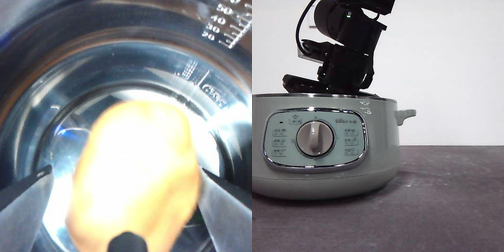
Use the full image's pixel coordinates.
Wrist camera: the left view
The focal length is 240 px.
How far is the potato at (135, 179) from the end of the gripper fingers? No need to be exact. around 41 millimeters
